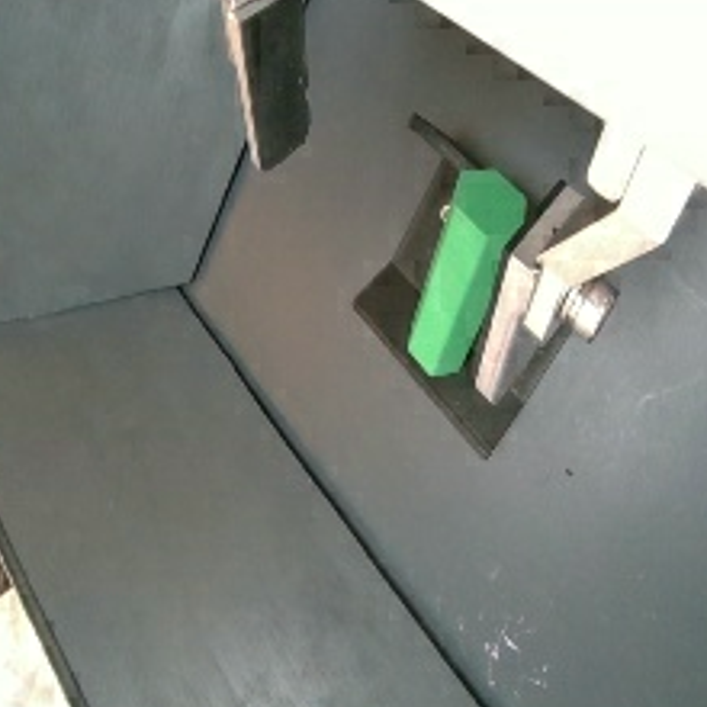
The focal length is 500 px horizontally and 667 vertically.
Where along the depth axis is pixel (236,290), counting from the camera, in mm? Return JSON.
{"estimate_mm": 449}
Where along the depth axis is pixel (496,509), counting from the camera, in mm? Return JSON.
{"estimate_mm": 351}
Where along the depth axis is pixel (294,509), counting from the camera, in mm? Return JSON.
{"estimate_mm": 406}
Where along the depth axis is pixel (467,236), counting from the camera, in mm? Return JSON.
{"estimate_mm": 253}
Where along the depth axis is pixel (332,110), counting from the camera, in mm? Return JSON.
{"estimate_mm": 386}
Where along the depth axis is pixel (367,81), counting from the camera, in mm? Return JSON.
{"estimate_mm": 369}
